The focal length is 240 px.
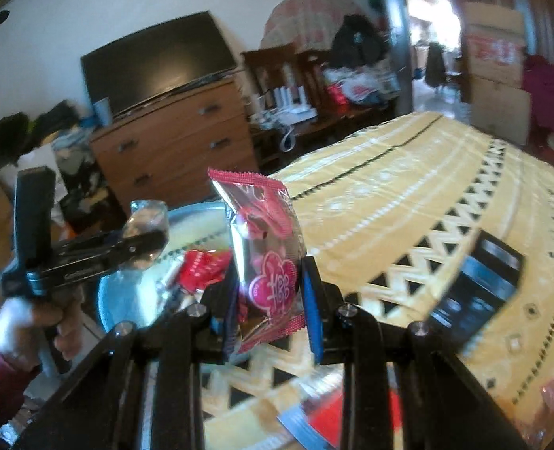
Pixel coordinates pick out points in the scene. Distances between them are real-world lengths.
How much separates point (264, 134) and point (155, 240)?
125.1 cm

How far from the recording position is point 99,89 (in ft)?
2.855

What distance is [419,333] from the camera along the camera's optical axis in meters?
0.065

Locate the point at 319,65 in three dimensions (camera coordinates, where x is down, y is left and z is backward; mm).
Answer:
(-1263, -351, -1618)

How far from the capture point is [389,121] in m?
0.959

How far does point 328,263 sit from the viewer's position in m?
0.481

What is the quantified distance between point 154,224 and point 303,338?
292 mm

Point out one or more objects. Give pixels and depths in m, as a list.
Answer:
- pink snack packet [265, 256]: 0.099 m

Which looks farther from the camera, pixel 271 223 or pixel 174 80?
pixel 174 80

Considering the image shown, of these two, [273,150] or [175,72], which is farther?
[273,150]

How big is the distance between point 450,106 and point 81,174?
4262mm

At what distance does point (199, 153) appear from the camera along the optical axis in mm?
1152

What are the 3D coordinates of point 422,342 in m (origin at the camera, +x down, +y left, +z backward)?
(0.039, -0.047, -0.062)

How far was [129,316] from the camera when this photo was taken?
35.4cm

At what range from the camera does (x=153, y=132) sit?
38.33 inches

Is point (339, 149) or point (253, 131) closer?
point (339, 149)

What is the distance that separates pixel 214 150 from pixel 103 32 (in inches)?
42.49

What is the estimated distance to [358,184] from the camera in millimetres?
652
